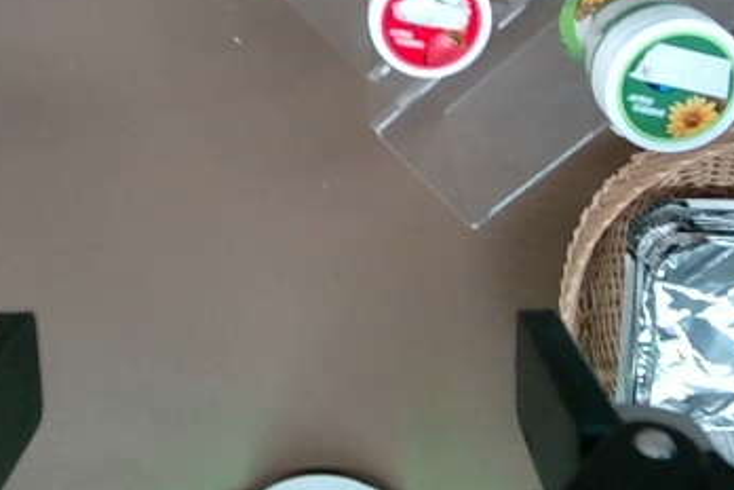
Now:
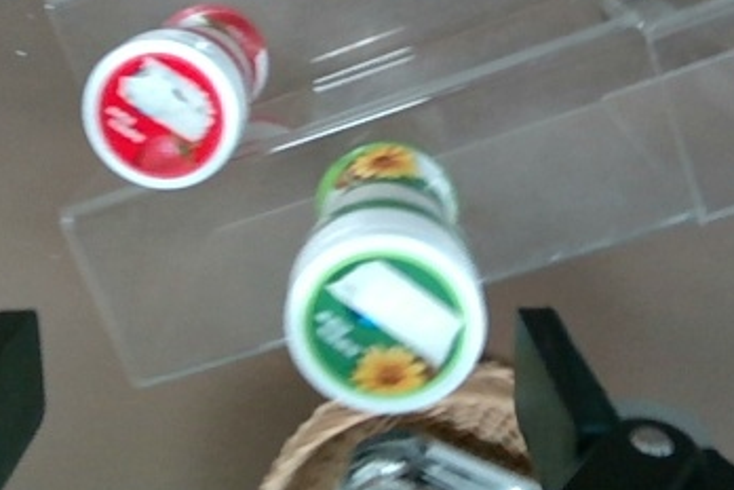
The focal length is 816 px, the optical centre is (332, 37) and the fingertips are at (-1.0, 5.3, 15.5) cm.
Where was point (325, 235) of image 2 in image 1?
[608, 45]
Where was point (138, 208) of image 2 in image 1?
[432, 97]
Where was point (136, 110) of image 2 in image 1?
[412, 25]
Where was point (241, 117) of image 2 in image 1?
out of view
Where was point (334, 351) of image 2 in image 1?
[650, 117]
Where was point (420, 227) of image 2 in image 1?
[673, 10]
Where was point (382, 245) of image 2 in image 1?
[656, 32]
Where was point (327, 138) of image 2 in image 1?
out of view
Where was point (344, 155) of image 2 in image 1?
out of view
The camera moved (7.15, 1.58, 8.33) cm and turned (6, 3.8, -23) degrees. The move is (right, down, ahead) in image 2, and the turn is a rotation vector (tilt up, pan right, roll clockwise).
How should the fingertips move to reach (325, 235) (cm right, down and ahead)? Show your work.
In image 1: (608, 45)
Lens distortion: small
Without the rotation = (608, 45) rotated by (-6, -3.8, 23) degrees = (512, 224)
Parallax in x = 512 - 325 = 187 px
Pixels from centre = 512 - 332 = 180 px
Depth = (focal length × move right - pixels from centre × move ahead) / parallax = (816 × 7.15 - 180 × 8.33) / 187 = (5834.4 - 1499.4) / 187 = 4335 / 187 = 23.2 cm
Right of the camera = (x - centre x) × depth / focal length = (325 - 332) × 23.2 / 816 = -0.2 cm
Down from the camera = (y - centre y) × depth / focal length = (235 - 37) × 23.2 / 816 = 5.6 cm
Offset = (right, down, depth) - fingertips = (-0.2, 5.6, 23.2) - (-1.0, 5.3, 15.5) = (0.8, 0.3, 7.7) cm
Would the fingertips close on that exact spot? no
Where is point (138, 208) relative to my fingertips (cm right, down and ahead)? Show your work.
In image 1: (432, 97)
Lens distortion: small
Without the rotation = (432, 97) rotated by (-6, -3.8, 23) degrees = (331, 205)
Parallax in x = 331 - 138 = 193 px
Pixels from centre = 331 - 332 = -1 px
Depth = (focal length × move right - pixels from centre × move ahead) / parallax = (816 × 7.15 - (-1) × 8.33) / 193 = (5834.4 - (-8.33)) / 193 = 5842.73 / 193 = 30.3 cm
Right of the camera = (x - centre x) × depth / focal length = (138 - 332) × 30.3 / 816 = -7.2 cm
Down from the camera = (y - centre y) × depth / focal length = (208 - 37) × 30.3 / 816 = 6.3 cm
Offset = (right, down, depth) - fingertips = (-7.2, 6.3, 30.3) - (-1.0, 5.3, 15.5) = (-6.2, 1.0, 14.8) cm
Would the fingertips close on that exact spot? no
